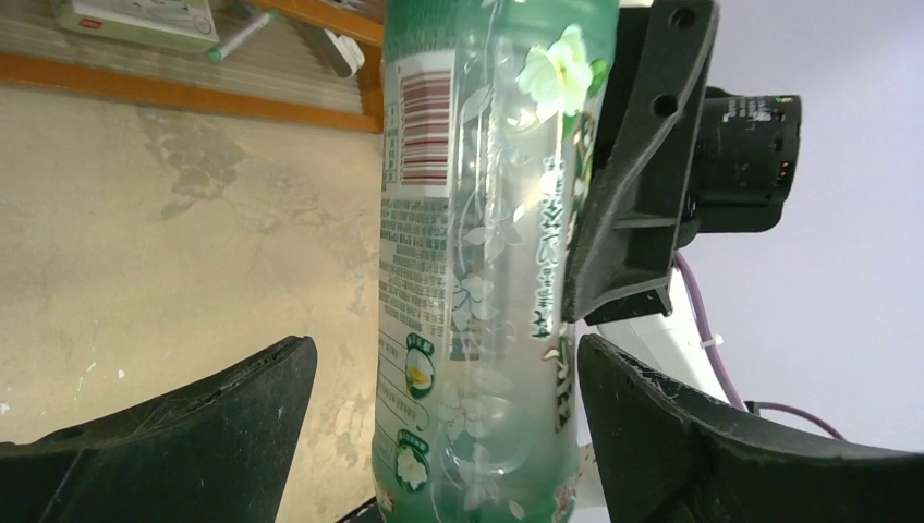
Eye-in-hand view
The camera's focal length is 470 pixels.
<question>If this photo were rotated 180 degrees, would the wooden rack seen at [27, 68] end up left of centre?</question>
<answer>no</answer>
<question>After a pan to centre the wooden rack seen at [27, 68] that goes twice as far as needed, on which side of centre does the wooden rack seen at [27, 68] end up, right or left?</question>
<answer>right</answer>
